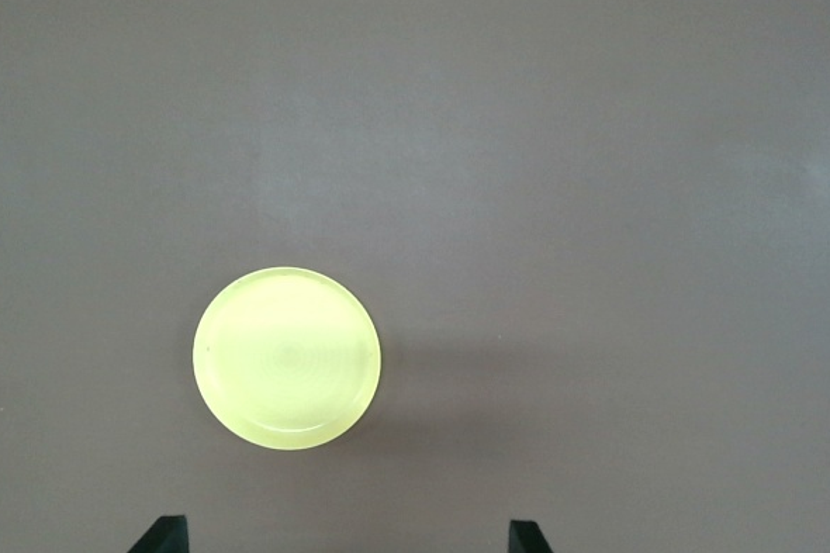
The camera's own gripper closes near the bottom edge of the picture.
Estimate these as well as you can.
quick check: the yellow plate seen at (287, 359) left or right of the tool tip
Answer in JSON.
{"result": "left"}
How far must I push the gripper forward so the fingertips line up with the yellow plate seen at (287, 359) (cm)? Round it. Answer in JSON.
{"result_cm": 39}
